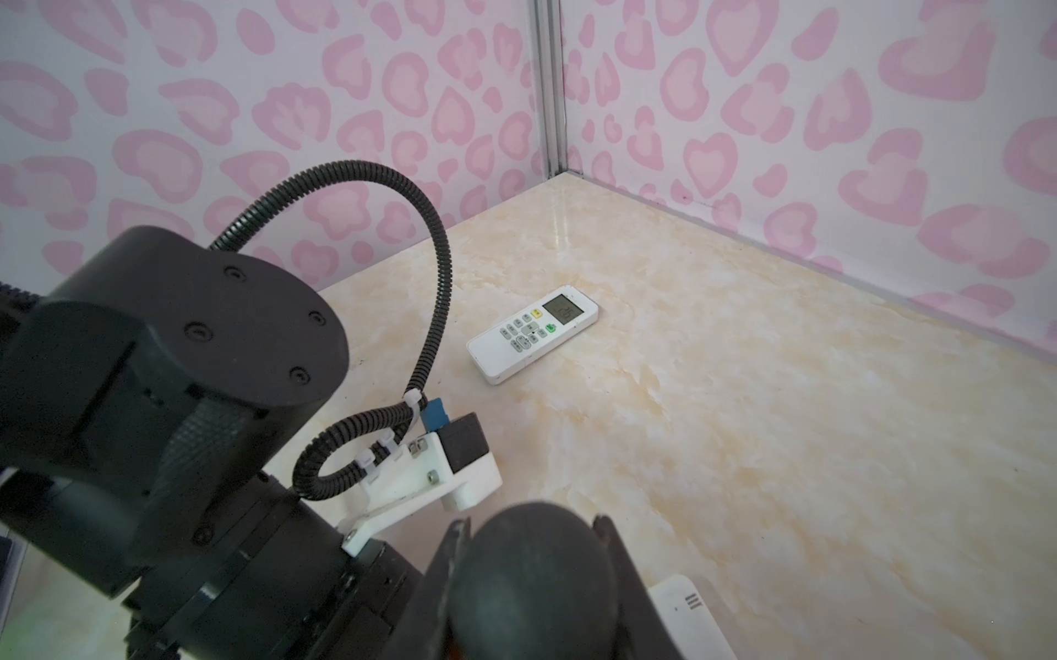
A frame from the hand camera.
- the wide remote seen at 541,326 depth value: 14.4 in
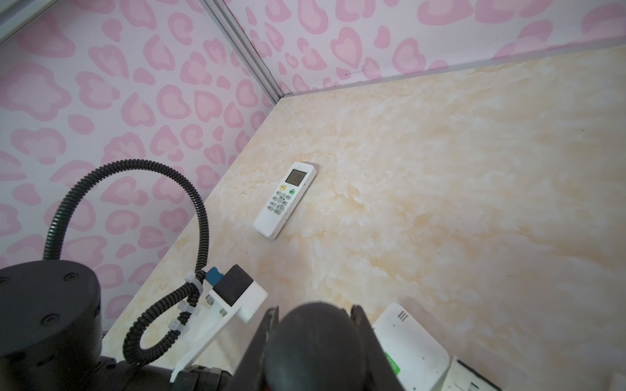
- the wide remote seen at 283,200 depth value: 13.9 in
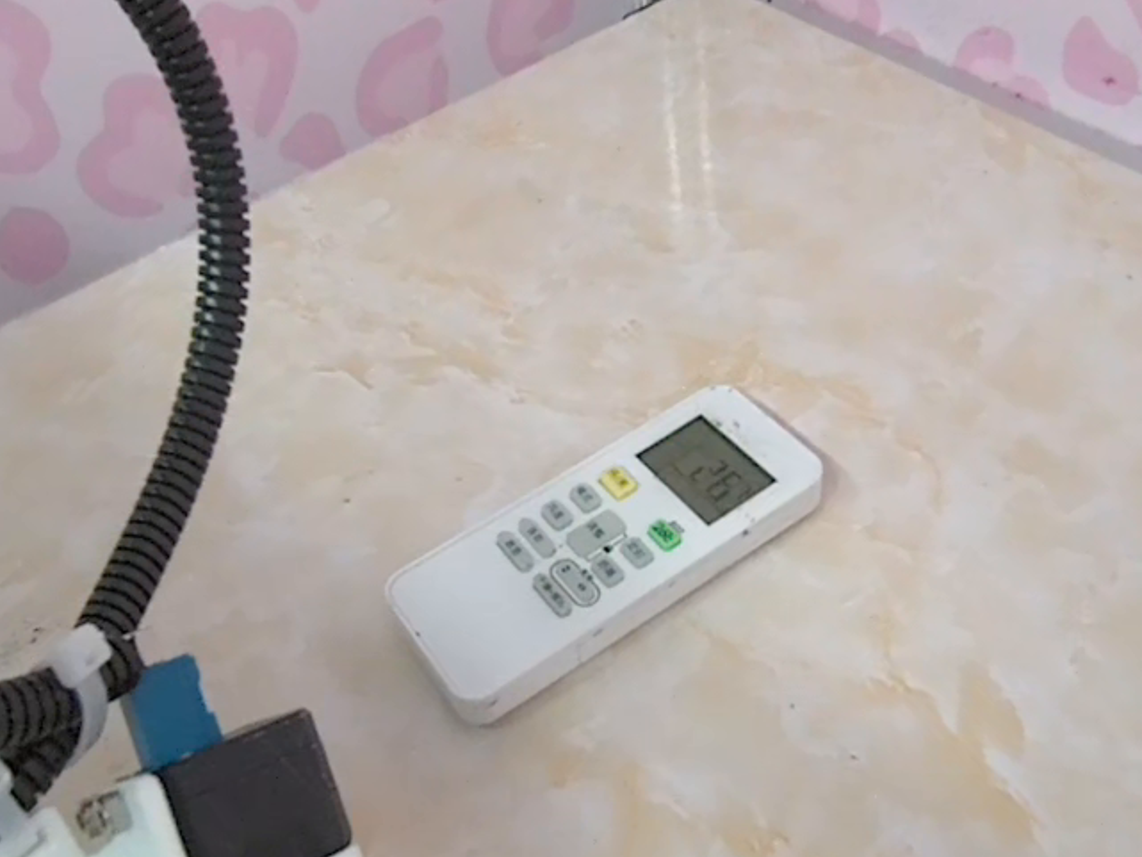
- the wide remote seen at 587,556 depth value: 13.8 in
